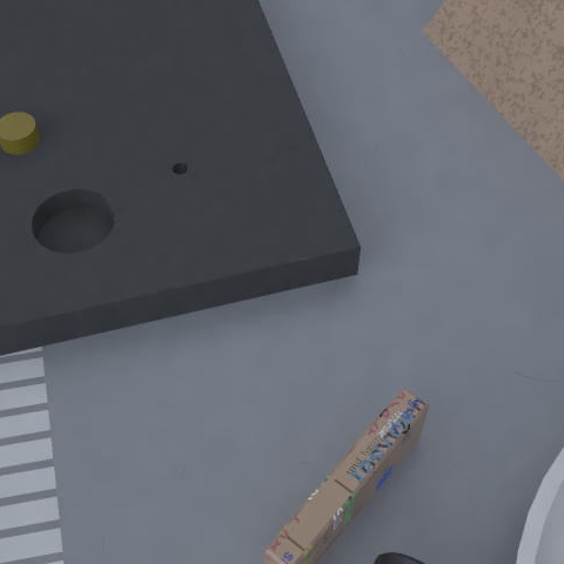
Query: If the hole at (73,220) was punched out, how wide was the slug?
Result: 1.0 inches
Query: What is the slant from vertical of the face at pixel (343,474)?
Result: 89 degrees
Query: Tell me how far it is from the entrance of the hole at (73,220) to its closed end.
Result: 0.4 inches
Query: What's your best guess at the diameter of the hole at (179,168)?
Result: 0.2 inches
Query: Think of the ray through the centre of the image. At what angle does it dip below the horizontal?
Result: 55 degrees
